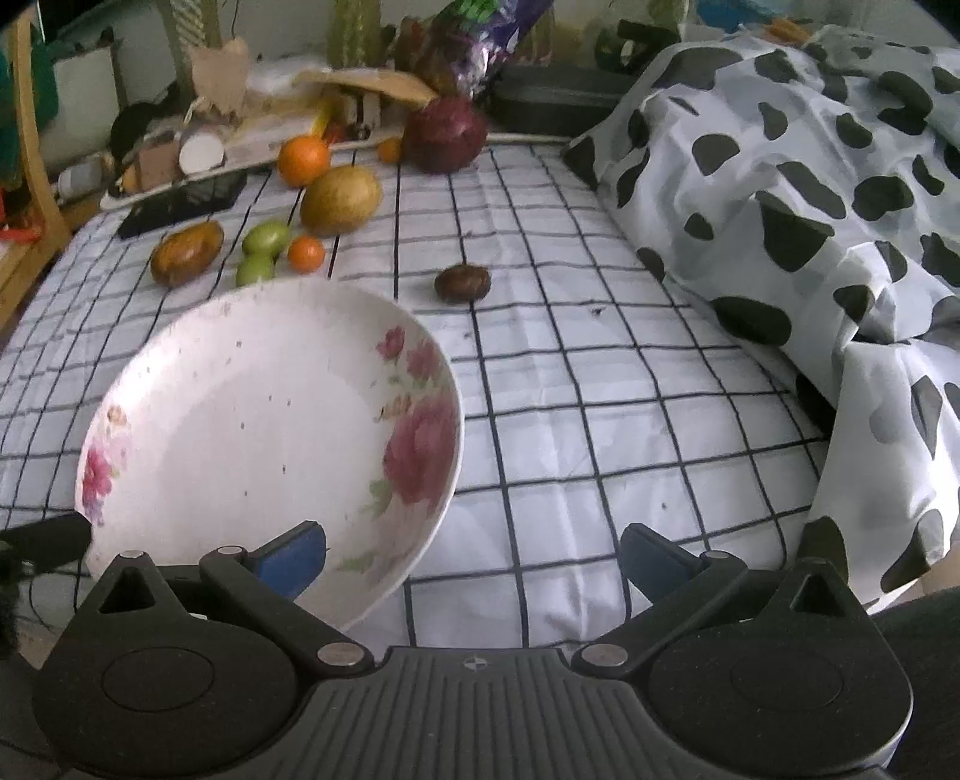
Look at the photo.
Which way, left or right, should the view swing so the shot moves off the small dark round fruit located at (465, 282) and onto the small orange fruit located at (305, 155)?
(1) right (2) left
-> 2
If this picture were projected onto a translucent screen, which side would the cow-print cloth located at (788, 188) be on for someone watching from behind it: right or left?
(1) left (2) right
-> 1
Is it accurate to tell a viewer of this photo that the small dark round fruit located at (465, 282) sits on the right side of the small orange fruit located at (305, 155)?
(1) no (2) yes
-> 2
